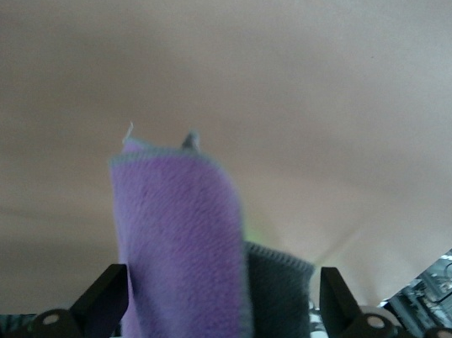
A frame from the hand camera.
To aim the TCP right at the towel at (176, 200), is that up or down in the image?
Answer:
In the picture, up.
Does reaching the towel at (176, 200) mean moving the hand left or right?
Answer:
It's left for the towel at (176, 200).
